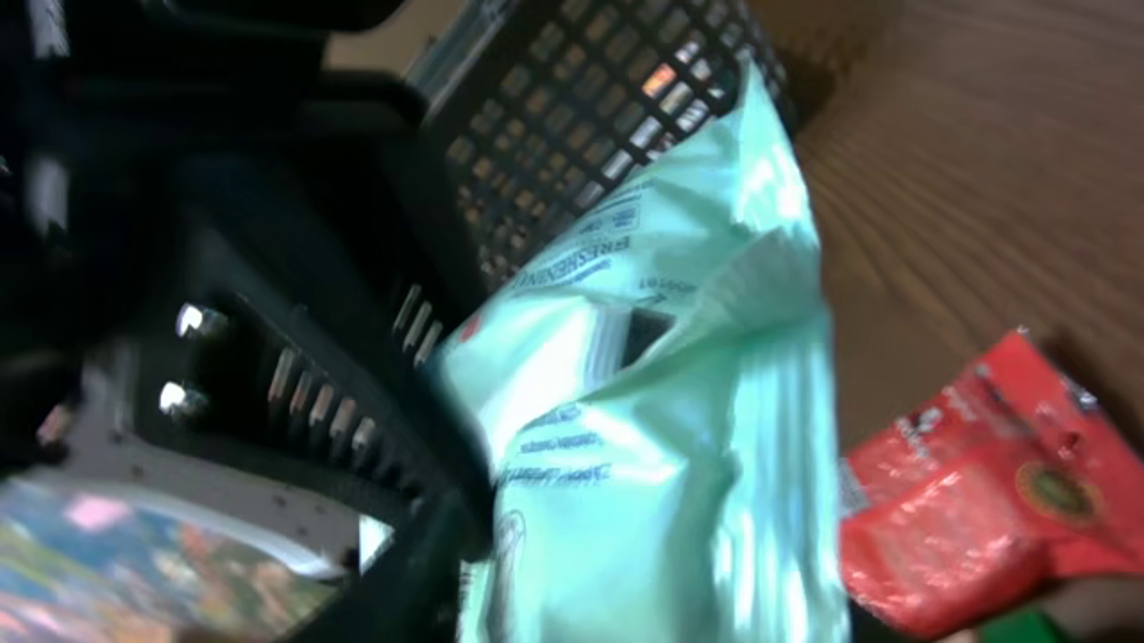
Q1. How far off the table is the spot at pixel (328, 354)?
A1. About 31.3 cm.

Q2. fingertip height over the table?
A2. About 26.9 cm.

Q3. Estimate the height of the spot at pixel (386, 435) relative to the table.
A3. About 30.0 cm.

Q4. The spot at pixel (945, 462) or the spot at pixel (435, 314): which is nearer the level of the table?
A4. The spot at pixel (945, 462).

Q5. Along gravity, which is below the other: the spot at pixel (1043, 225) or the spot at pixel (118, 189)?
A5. The spot at pixel (1043, 225).

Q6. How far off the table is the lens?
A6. About 33.2 cm.

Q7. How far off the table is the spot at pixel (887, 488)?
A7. About 3.1 cm.

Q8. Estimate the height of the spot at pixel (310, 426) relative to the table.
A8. About 30.7 cm.

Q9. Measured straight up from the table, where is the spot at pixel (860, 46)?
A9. About 0.0 cm.

